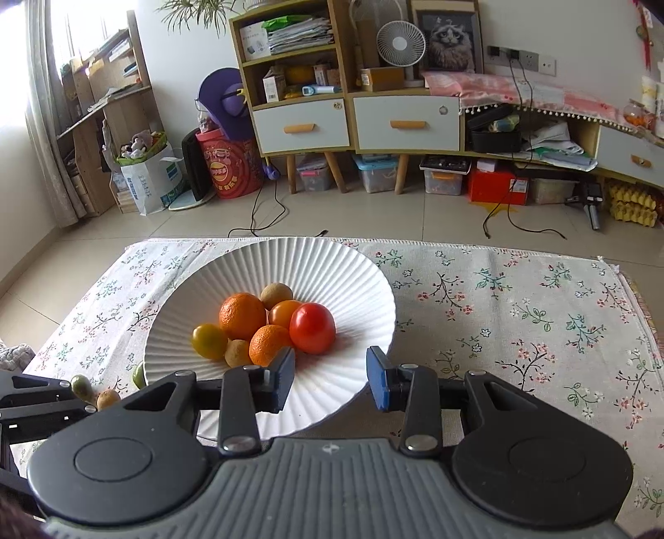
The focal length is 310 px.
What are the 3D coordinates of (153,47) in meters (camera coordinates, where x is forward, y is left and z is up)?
(1.082, 0.939, 1.255)

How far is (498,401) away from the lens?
0.242 ft

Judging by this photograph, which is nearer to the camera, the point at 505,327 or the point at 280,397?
the point at 280,397

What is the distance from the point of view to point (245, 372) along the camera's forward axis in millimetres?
92

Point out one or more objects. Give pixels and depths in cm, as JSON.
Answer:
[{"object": "floral tablecloth", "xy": [519, 315], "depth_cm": 24.2}]

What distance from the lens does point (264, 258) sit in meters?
0.306

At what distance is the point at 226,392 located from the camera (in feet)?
0.256

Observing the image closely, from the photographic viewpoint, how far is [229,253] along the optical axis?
0.307 m

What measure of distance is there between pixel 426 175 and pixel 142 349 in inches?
42.14

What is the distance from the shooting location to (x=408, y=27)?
758 mm

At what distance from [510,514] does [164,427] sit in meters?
0.070

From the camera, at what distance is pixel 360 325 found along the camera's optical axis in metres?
0.229

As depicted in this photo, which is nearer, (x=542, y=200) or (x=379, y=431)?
(x=379, y=431)

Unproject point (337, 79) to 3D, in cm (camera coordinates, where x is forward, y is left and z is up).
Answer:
(96.9, -2.9, 74.8)

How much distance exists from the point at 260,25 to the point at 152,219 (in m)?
1.072

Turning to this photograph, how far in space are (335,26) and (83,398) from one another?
3.636 ft

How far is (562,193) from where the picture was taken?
35.23 inches

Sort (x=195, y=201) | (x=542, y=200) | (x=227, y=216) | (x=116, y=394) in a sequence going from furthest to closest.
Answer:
1. (x=195, y=201)
2. (x=227, y=216)
3. (x=542, y=200)
4. (x=116, y=394)
